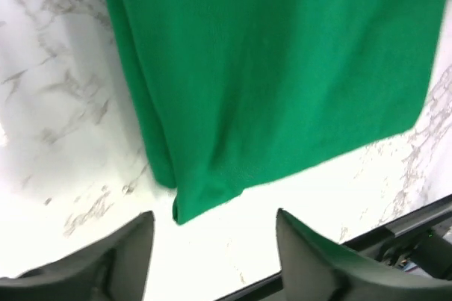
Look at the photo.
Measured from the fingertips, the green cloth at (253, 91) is 6.6 cm away.
